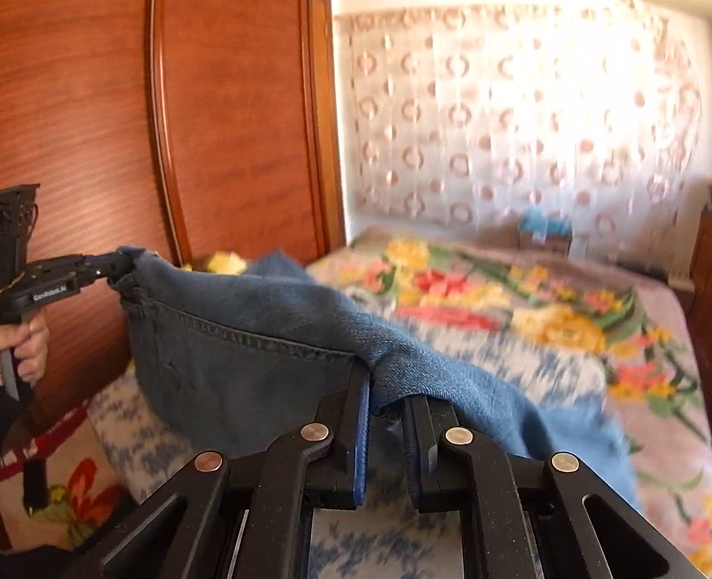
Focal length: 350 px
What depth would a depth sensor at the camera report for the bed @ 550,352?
0.457 metres

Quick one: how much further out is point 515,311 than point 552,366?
0.614 metres

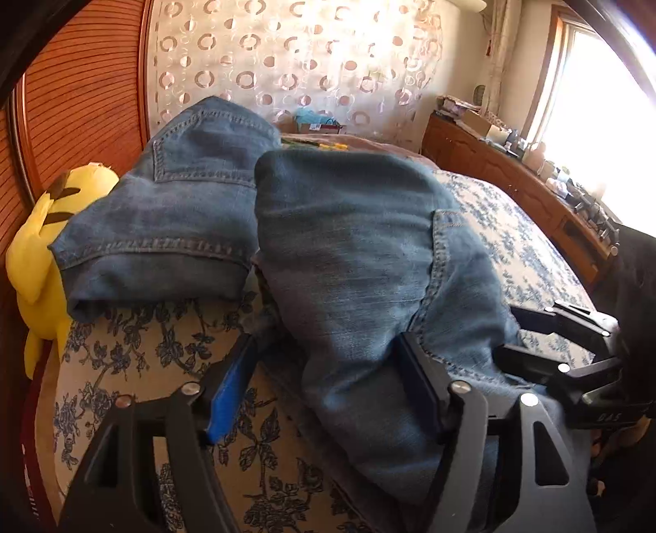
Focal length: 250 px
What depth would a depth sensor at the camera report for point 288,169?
0.126 metres

